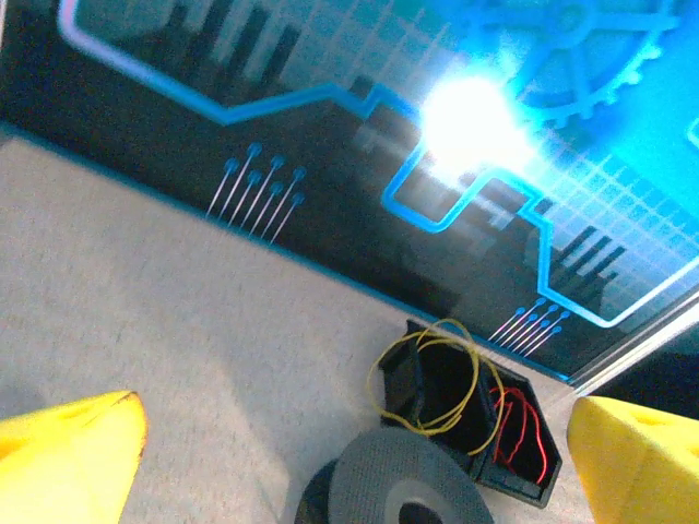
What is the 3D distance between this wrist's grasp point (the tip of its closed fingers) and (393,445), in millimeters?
379

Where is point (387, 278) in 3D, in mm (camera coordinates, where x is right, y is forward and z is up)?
(69, 775, -32)

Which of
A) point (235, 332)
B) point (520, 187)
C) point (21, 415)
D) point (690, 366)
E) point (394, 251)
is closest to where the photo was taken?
point (21, 415)

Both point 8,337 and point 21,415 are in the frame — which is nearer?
point 21,415

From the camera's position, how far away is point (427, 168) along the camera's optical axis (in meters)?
0.651

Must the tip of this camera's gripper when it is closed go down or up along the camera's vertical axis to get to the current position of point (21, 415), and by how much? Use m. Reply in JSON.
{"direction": "down", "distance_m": 0.088}

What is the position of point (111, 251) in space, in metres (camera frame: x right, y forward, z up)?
(-0.281, 0.500, 0.012)

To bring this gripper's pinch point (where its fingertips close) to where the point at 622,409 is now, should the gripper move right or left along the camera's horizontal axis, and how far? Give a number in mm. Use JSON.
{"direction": "right", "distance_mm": 51}

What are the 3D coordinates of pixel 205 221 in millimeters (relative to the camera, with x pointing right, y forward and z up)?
(-225, 667, 63)

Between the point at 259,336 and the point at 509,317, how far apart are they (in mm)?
544

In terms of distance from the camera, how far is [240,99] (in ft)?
1.876

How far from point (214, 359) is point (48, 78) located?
1.386ft

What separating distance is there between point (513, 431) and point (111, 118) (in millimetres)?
715

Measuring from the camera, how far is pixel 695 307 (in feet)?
2.705

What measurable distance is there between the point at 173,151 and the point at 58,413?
594 mm

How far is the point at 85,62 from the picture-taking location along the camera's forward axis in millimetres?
531

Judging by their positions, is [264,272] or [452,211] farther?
[452,211]

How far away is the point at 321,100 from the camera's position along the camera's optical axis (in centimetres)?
58.0

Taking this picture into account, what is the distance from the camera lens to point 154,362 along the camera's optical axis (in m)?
0.429

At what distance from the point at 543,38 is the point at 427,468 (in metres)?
0.548

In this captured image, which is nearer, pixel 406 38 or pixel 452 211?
pixel 406 38

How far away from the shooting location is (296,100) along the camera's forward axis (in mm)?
578

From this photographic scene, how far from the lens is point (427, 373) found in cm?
65.9

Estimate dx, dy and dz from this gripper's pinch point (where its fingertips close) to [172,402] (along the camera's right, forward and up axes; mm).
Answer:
(-173, 317, -102)

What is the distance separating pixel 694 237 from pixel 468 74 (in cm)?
54.4

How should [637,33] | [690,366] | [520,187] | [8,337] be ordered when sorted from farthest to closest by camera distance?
[690,366], [520,187], [637,33], [8,337]

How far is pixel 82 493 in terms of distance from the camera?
0.075m
